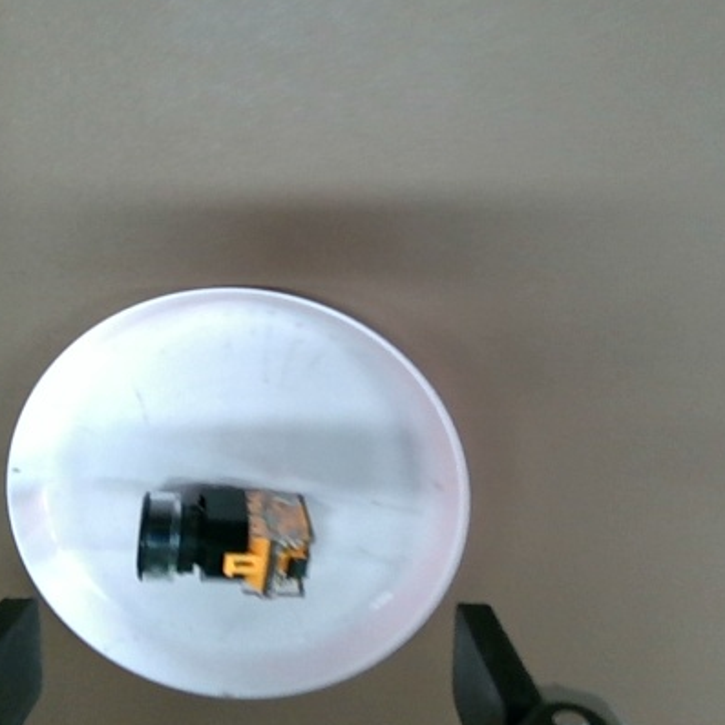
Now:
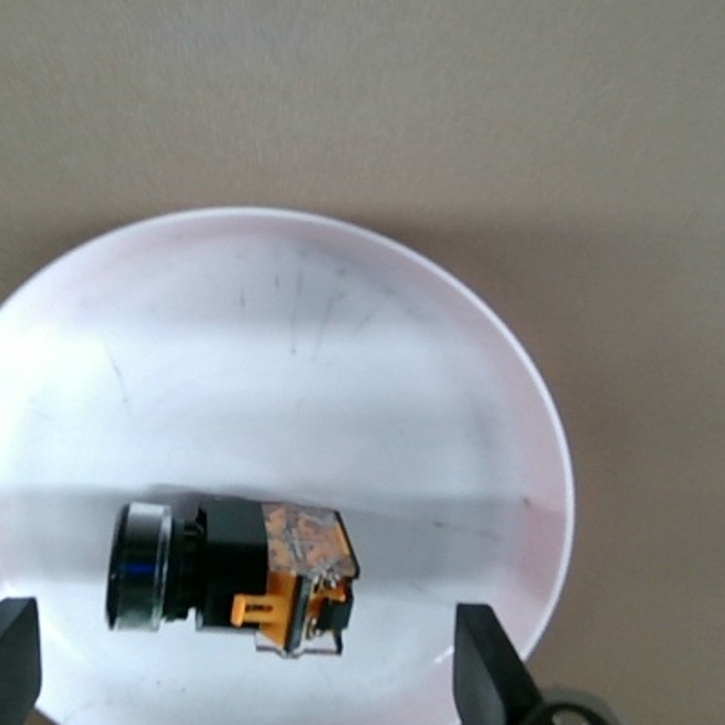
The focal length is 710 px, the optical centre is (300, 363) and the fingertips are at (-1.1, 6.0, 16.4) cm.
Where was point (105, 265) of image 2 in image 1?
[129, 324]
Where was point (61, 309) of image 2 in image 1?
[98, 355]
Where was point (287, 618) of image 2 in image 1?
[264, 570]
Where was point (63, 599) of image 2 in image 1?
[101, 560]
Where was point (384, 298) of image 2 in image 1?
[330, 343]
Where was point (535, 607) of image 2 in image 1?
[444, 560]
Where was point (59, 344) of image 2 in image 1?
[96, 379]
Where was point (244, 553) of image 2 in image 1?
[233, 526]
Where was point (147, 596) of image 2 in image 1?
[164, 556]
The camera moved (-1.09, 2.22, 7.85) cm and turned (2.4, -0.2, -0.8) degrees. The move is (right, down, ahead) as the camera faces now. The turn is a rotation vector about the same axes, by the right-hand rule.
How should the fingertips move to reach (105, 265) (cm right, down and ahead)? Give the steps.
In image 1: (129, 324)
Lens distortion: small
With the camera's turn undone = (129, 324) rotated by (-2.4, 0.2, 0.8) degrees = (132, 351)
Parallax in y = 351 − 265 = 86 px
Pixels from centre = 351 − 363 = -12 px
Depth = (focal length × move down − pixels from centre × move ahead) ÷ parallax = (710 × 2.22 − (-12) × 7.85) ÷ 86 = (1576.2 − (-94.2)) ÷ 86 = 1670.4 ÷ 86 = 19.4 cm
Right of the camera = (x − centre x) × depth ÷ focal length = (105 − 300) × 19.4 ÷ 710 = -5.3 cm
Down from the camera = (y − centre y) × depth ÷ focal length = (265 − 363) × 19.4 ÷ 710 = -2.7 cm
From the fingertips = (right, down, depth) − fingertips = (-5.3, -2.7, 19.4) − (-1.1, 6.0, 16.4) = (-4.2, -8.7, 3.0) cm
Would closing now pinch that exact spot? no
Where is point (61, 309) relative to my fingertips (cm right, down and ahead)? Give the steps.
In image 1: (98, 355)
Lens distortion: small
With the camera's turn undone = (98, 355) rotated by (-2.4, 0.2, 0.8) degrees = (101, 382)
Parallax in y = 382 − 309 = 73 px
Pixels from centre = 382 − 363 = 19 px
Depth = (focal length × move down − pixels from centre × move ahead) ÷ parallax = (710 × 2.22 − 19 × 7.85) ÷ 73 = (1576.2 − 149.15) ÷ 73 = 1427.05 ÷ 73 = 19.5 cm
Right of the camera = (x − centre x) × depth ÷ focal length = (61 − 300) × 19.5 ÷ 710 = -6.6 cm
Down from the camera = (y − centre y) × depth ÷ focal length = (309 − 363) × 19.5 ÷ 710 = -1.5 cm
From the fingertips = (right, down, depth) − fingertips = (-6.6, -1.5, 19.5) − (-1.1, 6.0, 16.4) = (-5.5, -7.5, 3.1) cm
Would closing now pinch that exact spot? no
